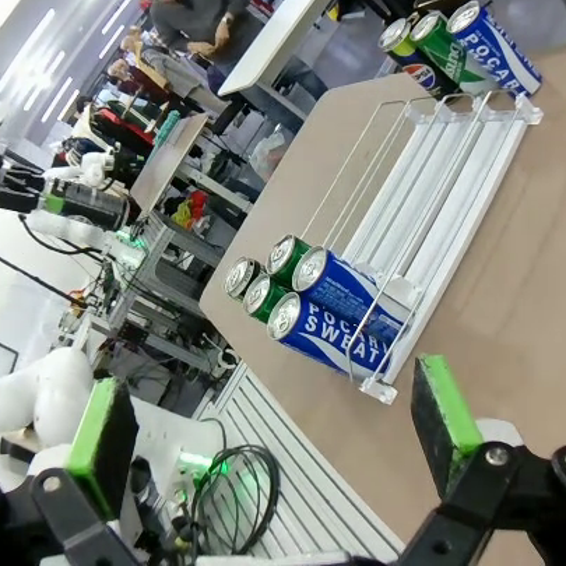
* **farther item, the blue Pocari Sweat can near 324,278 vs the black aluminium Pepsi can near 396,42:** The black aluminium Pepsi can.
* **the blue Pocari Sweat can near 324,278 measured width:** 2 in.
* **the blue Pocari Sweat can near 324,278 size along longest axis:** 5 in.
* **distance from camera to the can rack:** 24 in.
